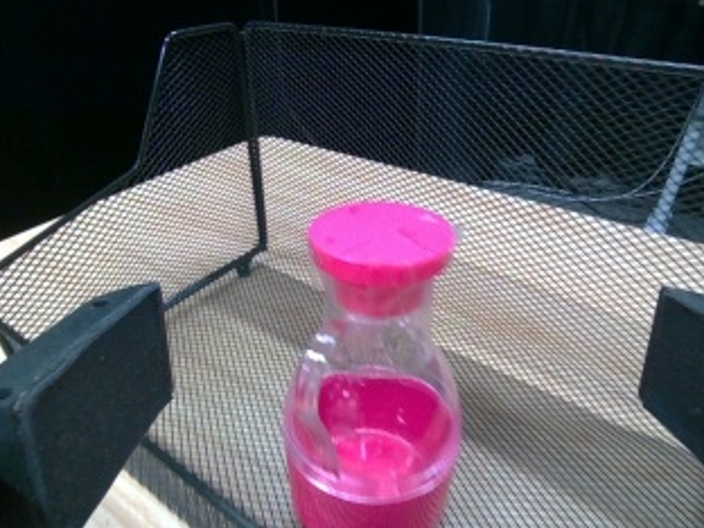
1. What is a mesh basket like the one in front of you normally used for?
It is normally used for holding and organising items.
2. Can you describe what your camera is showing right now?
A clear bottle with a pink lid and pink contents stands in a black mesh basket on a wooden surface, with dark gripper fingers on either side.
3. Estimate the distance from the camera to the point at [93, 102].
Approx. 104.8 cm
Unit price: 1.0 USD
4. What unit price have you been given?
The unit price is 1.0 USD.
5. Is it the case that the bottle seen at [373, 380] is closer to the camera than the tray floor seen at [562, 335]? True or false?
True
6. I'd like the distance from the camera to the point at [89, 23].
Approx. 98.1 cm
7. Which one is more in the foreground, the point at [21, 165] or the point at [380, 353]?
The point at [380, 353]
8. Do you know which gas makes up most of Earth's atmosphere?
Nitrogen makes up most of Earth's atmosphere.
